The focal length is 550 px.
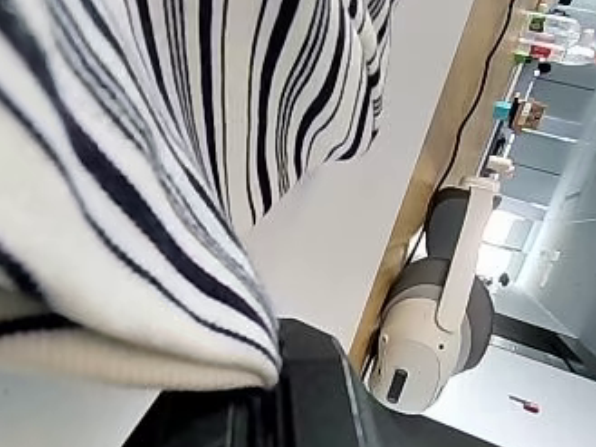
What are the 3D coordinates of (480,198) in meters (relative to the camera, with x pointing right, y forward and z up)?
(0.197, 0.614, 0.025)

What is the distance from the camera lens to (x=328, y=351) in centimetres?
8.0

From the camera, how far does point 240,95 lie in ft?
0.356

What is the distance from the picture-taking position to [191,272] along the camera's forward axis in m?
0.062

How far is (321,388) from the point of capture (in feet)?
0.231

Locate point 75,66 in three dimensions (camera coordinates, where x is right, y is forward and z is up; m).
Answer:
(-0.021, 0.053, 0.015)

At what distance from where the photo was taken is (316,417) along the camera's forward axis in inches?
2.57

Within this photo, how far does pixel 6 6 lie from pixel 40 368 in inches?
1.31

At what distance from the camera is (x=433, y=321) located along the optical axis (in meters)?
0.513

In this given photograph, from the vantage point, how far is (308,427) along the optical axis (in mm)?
64

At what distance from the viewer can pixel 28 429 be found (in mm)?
99

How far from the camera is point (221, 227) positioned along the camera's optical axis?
2.83 inches

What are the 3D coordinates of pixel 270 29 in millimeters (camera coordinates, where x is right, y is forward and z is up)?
(-5, 106, 35)
